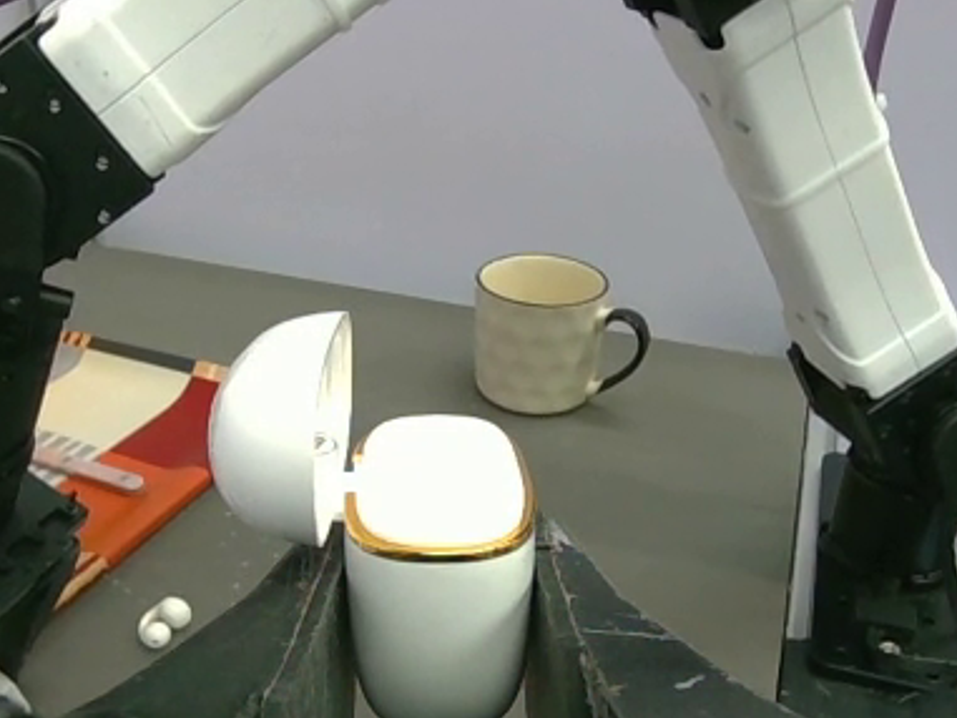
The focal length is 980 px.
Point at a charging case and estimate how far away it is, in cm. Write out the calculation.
Position in the image: (430, 498)
Opposite edges: (269, 332), (518, 681)
Span in pixels = √((518 − 269)² + (681 − 332)²) = 429 px
Physical span ≈ 5.3 cm
Distance from the camera = focal length × physical span ÷ span in pixels = 980 × 5.3 ÷ 429 = 12.1 cm
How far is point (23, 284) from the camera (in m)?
0.310
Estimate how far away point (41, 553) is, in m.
0.405
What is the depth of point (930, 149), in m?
0.711
